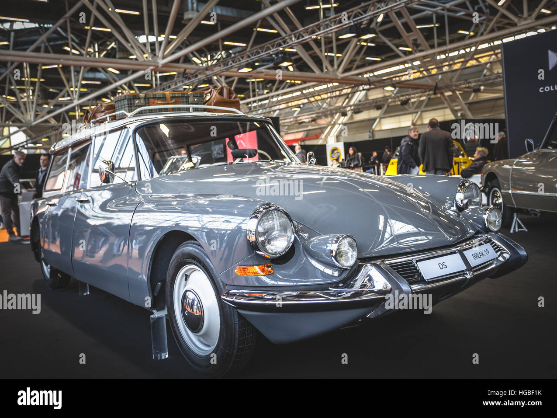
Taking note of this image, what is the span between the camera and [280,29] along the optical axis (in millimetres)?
14016

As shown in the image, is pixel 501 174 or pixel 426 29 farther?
pixel 426 29

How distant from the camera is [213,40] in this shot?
46.2ft

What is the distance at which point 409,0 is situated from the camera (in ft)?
35.3

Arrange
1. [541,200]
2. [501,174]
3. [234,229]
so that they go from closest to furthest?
1. [234,229]
2. [541,200]
3. [501,174]

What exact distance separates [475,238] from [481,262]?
0.31 meters

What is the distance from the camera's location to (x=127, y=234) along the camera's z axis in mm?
3143

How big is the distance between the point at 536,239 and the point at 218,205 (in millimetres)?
5245

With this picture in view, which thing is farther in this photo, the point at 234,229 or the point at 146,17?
the point at 146,17

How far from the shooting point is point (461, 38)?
21.6 m

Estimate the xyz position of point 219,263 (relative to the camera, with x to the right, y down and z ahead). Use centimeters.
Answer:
(-30, 28, 237)

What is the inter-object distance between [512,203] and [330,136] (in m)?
28.8

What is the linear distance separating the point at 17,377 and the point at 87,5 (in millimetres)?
11801

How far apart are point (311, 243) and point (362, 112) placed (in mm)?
33286

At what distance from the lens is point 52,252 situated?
14.8 ft

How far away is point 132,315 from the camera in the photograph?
3.94m

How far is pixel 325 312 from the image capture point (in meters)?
2.21

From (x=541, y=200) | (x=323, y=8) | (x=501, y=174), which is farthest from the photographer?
(x=323, y=8)

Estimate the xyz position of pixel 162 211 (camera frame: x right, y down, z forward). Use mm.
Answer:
(-705, 15, 2865)

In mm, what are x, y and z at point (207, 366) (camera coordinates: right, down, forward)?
(-389, 860, 2571)

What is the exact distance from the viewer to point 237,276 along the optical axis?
2.30m

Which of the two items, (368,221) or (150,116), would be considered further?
(150,116)

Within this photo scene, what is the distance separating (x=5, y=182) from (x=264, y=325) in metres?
9.66
